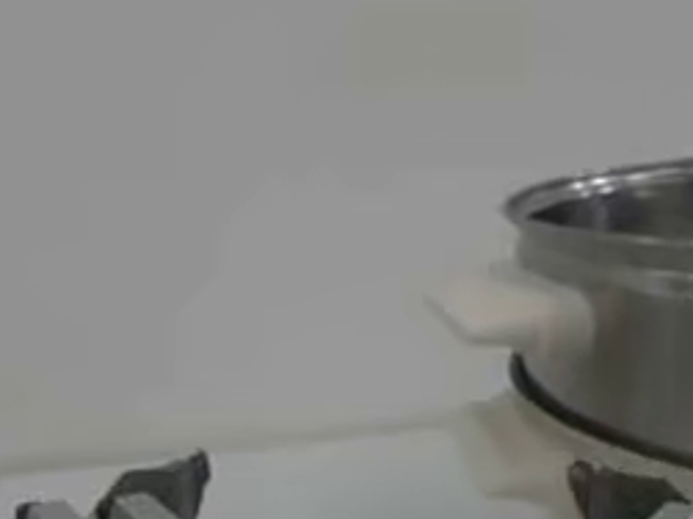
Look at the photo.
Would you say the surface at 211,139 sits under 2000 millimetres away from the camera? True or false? true
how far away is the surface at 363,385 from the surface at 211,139 Somewhere around 231 millimetres.
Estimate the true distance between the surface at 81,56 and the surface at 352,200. Estimated: 231 millimetres.
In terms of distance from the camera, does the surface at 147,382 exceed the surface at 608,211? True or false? true
